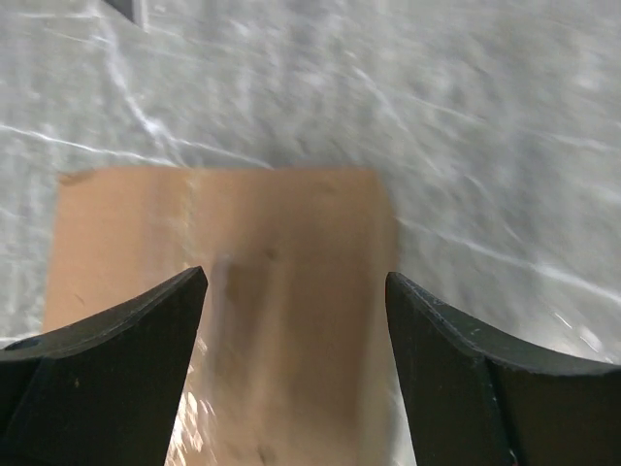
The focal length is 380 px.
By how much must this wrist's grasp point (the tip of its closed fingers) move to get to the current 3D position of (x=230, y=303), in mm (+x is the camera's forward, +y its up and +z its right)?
(8, -10, -27)

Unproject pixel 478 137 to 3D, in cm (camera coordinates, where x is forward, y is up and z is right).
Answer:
(23.1, 6.0, 10.4)

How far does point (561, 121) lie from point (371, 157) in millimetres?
112

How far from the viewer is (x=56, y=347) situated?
73 millimetres

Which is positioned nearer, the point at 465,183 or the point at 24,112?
the point at 465,183

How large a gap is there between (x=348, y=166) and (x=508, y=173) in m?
0.098

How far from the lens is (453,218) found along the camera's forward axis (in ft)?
0.760

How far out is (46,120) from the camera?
0.346 metres

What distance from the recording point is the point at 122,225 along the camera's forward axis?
0.177 metres

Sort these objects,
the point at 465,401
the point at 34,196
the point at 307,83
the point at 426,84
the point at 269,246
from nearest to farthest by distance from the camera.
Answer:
1. the point at 465,401
2. the point at 269,246
3. the point at 426,84
4. the point at 307,83
5. the point at 34,196

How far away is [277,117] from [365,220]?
159mm

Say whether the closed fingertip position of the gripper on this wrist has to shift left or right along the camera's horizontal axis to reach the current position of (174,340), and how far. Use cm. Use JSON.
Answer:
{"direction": "left", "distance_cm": 3.6}

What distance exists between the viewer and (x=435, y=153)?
238 mm

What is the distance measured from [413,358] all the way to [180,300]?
75 millimetres

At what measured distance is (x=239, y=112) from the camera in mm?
284

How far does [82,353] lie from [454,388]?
7.4 cm

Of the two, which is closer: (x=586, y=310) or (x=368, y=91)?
(x=586, y=310)

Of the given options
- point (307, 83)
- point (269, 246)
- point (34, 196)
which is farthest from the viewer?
point (34, 196)

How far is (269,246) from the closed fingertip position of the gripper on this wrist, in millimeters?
18

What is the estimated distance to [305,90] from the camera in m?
0.269

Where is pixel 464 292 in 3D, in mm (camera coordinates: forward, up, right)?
(226, -34, 93)

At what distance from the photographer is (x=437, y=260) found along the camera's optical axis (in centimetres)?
23.2

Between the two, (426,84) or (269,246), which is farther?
(426,84)

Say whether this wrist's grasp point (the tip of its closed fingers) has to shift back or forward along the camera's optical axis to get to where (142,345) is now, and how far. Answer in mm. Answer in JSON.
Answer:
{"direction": "back", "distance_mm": 53}

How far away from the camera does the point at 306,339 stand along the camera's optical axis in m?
0.147

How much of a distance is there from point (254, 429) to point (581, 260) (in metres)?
0.194

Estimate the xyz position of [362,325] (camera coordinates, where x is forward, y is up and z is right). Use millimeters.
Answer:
(141, -33, 20)
